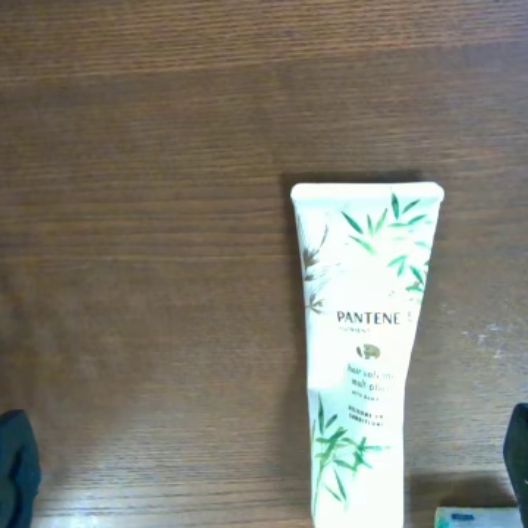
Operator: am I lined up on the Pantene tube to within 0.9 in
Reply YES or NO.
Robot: NO.
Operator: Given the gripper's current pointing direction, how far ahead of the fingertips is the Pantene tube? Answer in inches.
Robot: 6.1
